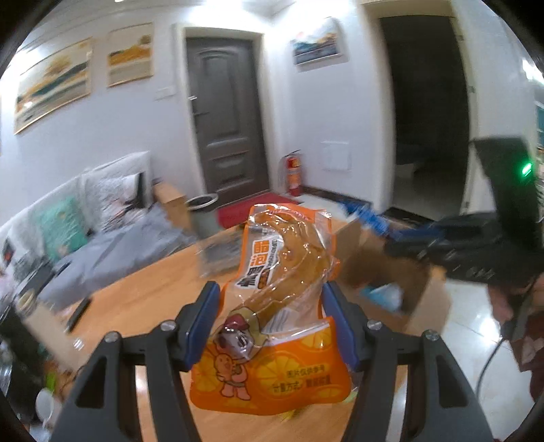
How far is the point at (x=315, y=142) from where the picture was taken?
204.4 cm.
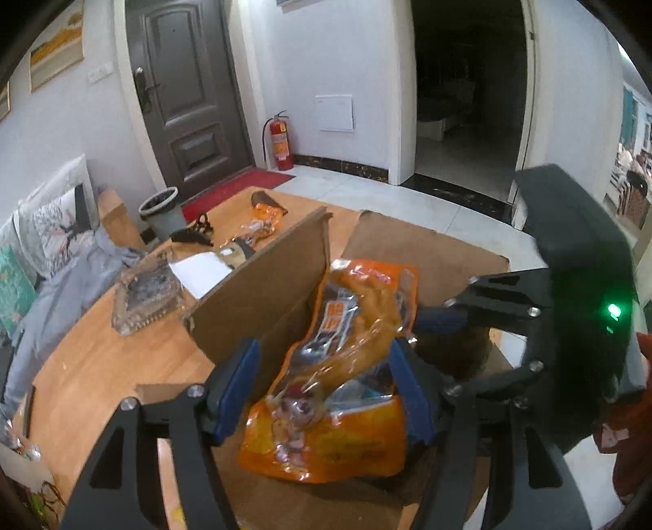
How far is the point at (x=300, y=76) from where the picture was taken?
145.6 cm.
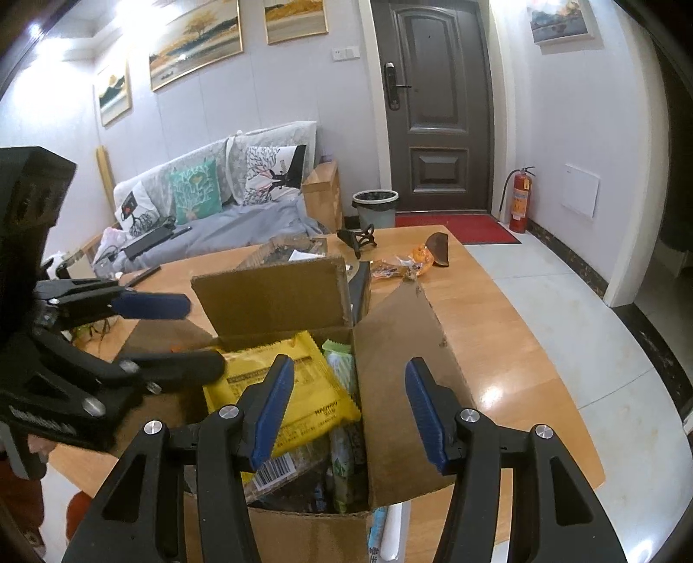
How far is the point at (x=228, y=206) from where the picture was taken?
159.2 cm.
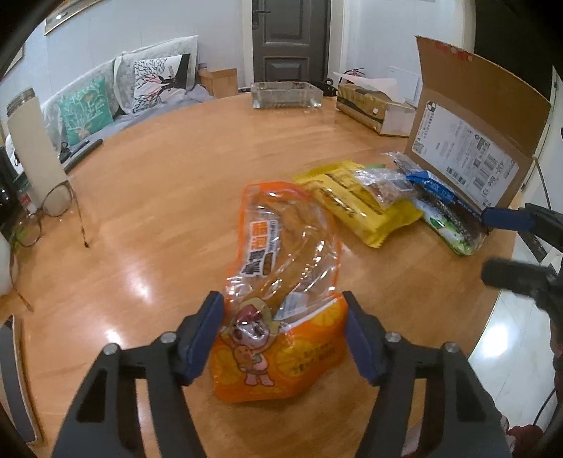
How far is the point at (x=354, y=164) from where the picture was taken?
21.0 cm.
